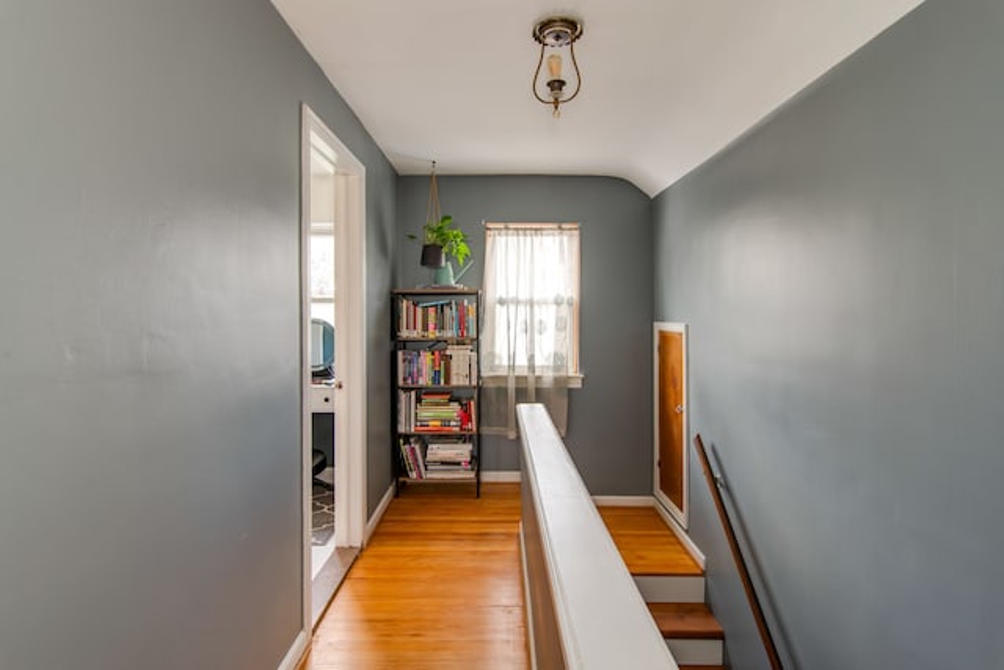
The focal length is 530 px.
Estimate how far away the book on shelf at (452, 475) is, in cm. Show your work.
Edge pixels: (425, 474), (474, 475)
Real size ≈ 37.5 cm
Size in pixels = √((474 − 425)² + (475 − 474)²) = 49 px
Depth = focal length × real size / size in pixels = 530 × 37.5 / 49 = 405.6 cm
